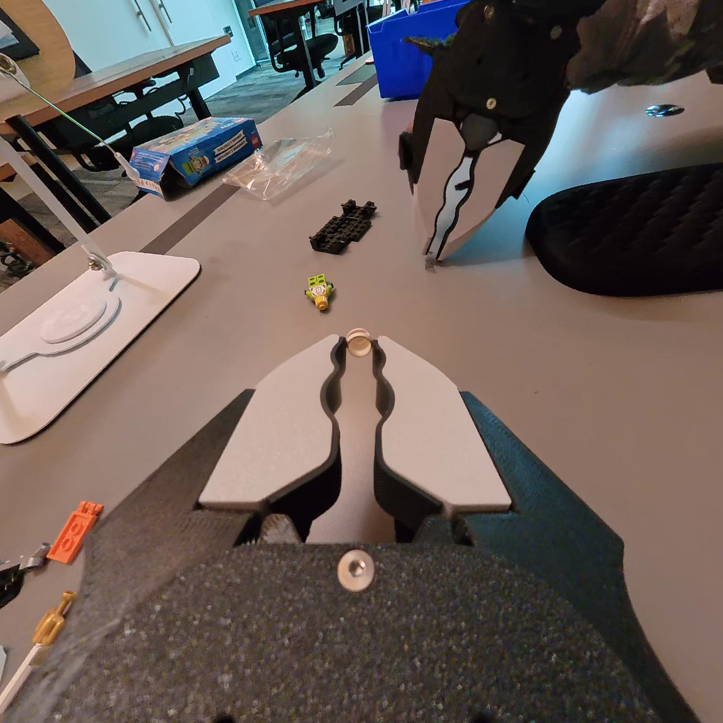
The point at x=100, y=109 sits one hundred forty-one centimetres from the camera.
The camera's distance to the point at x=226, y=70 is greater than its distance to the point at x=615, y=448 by four hundred fifty-five centimetres.
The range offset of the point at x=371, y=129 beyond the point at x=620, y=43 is twenty-nine centimetres.
